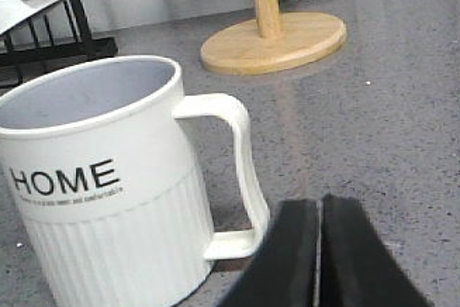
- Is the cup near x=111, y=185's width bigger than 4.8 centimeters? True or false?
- True
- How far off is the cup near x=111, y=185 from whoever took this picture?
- It's about 27.4 centimeters away.
